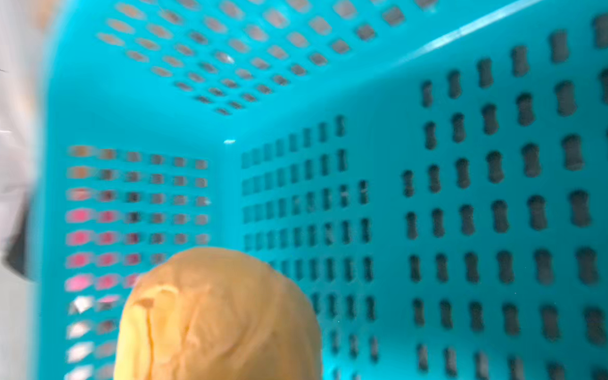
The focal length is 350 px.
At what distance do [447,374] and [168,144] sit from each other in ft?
0.517

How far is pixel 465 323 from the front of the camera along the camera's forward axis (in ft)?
0.419

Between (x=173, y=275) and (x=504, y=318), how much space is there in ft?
0.341

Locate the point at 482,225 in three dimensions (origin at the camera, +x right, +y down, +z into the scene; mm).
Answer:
(55, 11, 129)

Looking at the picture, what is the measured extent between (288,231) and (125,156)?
9.2 centimetres

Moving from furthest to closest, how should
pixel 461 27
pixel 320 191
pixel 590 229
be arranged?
pixel 320 191 → pixel 461 27 → pixel 590 229

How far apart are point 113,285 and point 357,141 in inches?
5.19

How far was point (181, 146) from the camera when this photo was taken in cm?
18.8

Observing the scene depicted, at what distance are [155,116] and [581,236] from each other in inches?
6.77

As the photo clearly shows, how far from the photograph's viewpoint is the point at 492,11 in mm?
132

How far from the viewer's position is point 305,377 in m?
0.077

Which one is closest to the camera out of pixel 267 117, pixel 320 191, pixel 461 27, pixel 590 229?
pixel 590 229

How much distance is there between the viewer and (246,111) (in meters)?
0.189

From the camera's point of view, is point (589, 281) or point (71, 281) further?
point (71, 281)

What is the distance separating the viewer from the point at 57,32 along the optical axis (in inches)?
5.32

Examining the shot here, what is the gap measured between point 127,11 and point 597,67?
15.2 cm

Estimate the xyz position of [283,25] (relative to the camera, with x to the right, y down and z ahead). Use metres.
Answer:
(-0.010, -0.060, 0.144)

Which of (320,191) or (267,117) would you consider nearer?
(320,191)

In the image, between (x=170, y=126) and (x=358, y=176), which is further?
(x=170, y=126)

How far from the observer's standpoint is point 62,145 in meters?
0.146

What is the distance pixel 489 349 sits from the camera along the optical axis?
0.123m

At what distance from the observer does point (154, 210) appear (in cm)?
17.5

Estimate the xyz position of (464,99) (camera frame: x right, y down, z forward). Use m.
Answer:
(0.051, -0.027, 0.135)
